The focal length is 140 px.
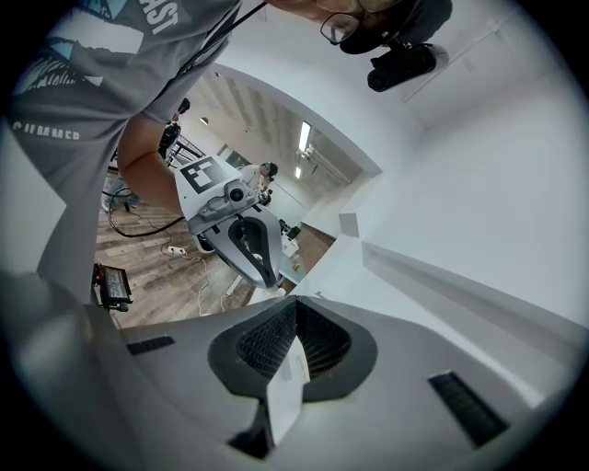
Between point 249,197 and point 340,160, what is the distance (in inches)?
142.13

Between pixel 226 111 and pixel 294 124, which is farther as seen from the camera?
pixel 226 111

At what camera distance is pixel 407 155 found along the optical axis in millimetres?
1085

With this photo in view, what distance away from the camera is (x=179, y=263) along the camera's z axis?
1355 mm

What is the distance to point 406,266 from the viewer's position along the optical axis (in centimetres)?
72.3

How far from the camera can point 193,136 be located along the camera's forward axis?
5289 mm

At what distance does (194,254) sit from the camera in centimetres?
169.7

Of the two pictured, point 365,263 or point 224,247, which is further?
point 365,263

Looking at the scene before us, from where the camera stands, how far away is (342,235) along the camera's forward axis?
1.425m

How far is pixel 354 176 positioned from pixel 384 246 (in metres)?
2.859

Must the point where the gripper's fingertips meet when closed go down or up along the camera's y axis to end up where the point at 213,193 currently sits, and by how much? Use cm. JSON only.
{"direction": "up", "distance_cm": 10.5}

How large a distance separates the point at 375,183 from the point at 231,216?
130.4 cm

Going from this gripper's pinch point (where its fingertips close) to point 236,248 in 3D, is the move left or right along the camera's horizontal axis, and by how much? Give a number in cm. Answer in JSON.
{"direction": "left", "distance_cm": 6.2}

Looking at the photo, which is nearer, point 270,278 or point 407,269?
point 270,278

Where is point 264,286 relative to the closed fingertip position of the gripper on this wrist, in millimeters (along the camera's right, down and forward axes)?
(-26, 1, 29)

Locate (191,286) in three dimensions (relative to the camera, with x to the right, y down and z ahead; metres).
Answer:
(-1.149, 0.576, 1.252)

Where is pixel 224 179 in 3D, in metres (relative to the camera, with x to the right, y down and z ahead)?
(-0.098, -0.073, 0.167)

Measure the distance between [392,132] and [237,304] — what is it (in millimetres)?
2586

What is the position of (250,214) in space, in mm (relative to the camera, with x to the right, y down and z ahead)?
(-62, -26, 180)

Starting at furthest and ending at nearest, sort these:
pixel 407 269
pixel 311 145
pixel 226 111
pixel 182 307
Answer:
pixel 226 111, pixel 311 145, pixel 182 307, pixel 407 269

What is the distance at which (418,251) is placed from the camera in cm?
54.8

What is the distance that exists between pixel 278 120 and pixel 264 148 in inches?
84.48

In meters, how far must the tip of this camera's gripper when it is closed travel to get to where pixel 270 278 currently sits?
0.040

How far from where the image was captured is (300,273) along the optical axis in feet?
6.069

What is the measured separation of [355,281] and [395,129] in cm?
154.8

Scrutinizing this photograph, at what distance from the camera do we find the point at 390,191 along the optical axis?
1075 millimetres

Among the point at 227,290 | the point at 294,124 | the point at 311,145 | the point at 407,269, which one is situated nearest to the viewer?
the point at 407,269
